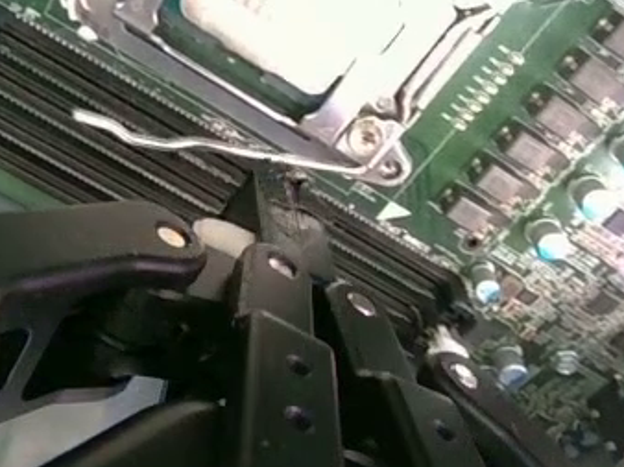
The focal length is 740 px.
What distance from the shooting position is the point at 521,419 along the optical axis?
11.7 cm

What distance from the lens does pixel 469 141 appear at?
18.4 cm

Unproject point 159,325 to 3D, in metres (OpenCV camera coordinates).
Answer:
(-0.023, 0.014, 0.107)

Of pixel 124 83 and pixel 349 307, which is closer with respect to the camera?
pixel 349 307

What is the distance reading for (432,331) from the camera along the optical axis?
20.0 centimetres

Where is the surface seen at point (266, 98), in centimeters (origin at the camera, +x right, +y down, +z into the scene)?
(-1.1, -3.2, 17.4)

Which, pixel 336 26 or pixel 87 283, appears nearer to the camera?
pixel 87 283

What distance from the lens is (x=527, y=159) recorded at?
0.18 metres

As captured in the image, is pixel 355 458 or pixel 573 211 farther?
pixel 573 211

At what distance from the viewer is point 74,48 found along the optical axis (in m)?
0.17

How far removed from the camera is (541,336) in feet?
0.72

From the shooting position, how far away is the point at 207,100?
175 millimetres

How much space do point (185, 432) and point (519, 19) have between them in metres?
0.13

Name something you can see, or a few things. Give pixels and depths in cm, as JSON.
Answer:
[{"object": "thin silvery locking lever", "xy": [174, 144], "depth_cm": 17.9}]

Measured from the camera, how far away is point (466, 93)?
0.584 feet

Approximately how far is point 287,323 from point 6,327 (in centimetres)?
3.7

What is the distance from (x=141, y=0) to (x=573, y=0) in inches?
3.69

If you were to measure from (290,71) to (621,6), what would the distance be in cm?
7.3
